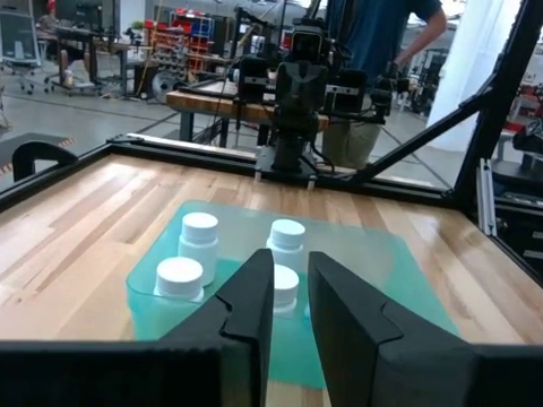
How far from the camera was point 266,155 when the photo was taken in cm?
79.0

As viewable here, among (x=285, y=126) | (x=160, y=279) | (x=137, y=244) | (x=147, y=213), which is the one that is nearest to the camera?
(x=160, y=279)

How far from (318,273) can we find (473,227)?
0.680 meters

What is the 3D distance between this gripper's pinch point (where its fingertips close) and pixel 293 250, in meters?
0.261

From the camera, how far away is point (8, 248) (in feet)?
1.220

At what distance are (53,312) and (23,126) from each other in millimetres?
3896

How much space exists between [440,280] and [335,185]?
1.036 feet

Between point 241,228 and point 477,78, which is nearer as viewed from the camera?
point 241,228

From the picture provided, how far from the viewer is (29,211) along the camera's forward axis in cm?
47.5

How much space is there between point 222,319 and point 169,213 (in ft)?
1.612

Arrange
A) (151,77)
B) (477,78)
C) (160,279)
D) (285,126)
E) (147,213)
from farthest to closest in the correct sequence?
1. (151,77)
2. (477,78)
3. (285,126)
4. (147,213)
5. (160,279)

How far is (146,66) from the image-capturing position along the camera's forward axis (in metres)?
4.411

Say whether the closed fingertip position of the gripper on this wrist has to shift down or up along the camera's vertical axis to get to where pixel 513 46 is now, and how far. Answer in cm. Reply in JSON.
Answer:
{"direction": "up", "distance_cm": 27.9}

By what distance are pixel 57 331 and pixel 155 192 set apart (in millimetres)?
340

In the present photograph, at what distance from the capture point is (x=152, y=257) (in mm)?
306

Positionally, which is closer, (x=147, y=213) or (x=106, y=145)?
(x=147, y=213)

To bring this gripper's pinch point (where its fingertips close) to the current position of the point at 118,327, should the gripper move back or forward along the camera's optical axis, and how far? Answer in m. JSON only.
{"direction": "forward", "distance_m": 0.192}

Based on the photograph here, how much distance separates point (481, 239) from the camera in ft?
2.051

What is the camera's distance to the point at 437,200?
0.751m

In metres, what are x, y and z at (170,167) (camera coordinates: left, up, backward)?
(0.204, 0.071, -0.729)

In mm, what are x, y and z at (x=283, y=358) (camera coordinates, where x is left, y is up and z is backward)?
(-9, -115, -270)

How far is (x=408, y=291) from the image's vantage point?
1.217 feet

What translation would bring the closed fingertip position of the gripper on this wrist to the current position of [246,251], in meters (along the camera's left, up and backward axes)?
(0.039, -0.039, -0.343)

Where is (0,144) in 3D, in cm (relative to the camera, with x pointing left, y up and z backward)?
(244.1, 53.5, -319.6)

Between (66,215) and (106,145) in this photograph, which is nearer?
(66,215)

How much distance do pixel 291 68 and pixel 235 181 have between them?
0.825 ft

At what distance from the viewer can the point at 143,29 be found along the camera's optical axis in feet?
14.289
